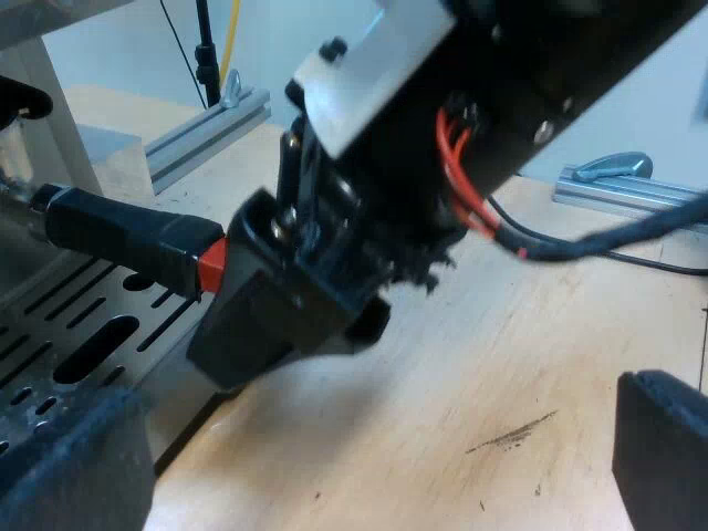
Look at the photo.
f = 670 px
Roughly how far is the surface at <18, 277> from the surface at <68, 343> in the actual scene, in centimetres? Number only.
6.7
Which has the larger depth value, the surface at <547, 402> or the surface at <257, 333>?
surface at <547, 402>
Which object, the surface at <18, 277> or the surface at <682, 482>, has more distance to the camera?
surface at <18, 277>
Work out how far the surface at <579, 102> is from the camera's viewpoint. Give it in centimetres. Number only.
18.5
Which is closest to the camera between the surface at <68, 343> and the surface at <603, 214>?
surface at <68, 343>
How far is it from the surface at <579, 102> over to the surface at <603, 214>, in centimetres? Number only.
42.7
